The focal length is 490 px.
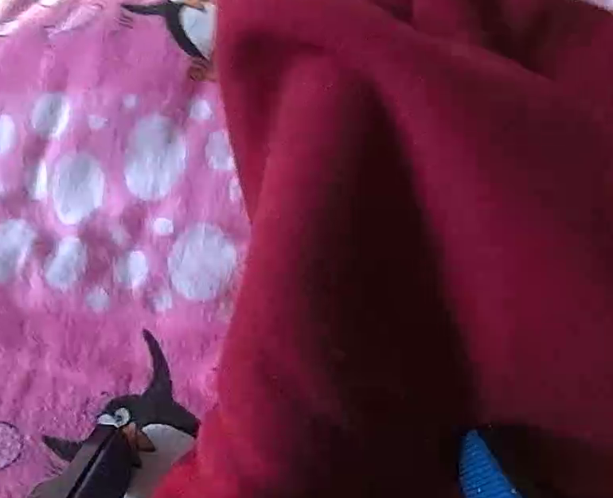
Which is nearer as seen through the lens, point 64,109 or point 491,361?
point 491,361

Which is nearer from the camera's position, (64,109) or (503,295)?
(503,295)

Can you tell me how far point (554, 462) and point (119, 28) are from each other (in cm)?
16.7

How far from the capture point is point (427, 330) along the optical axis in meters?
0.094

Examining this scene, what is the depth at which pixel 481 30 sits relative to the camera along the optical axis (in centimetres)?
12.5

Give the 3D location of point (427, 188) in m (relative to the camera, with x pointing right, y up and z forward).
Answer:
(0.024, 0.012, 0.096)

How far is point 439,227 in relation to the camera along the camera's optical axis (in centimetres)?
9.6

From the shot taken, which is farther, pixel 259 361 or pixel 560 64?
pixel 560 64

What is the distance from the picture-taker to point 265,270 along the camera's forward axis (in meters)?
0.088

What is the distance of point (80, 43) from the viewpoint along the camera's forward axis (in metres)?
0.132

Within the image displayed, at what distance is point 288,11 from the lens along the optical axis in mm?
102

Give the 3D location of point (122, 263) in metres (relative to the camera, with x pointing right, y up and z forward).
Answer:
(-0.050, -0.003, 0.128)

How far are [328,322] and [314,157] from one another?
3.1 cm

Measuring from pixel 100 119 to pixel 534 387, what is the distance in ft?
0.435

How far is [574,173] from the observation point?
0.096m

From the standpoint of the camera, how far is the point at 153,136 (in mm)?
133

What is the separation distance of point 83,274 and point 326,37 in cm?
8.8

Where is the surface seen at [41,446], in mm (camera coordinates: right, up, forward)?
(-68, -49, 105)

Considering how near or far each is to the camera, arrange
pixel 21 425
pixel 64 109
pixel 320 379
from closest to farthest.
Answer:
1. pixel 320 379
2. pixel 21 425
3. pixel 64 109

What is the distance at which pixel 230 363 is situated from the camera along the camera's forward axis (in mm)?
86

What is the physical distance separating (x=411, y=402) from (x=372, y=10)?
0.279 ft

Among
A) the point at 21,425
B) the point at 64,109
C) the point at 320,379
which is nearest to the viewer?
the point at 320,379

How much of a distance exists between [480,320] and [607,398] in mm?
35
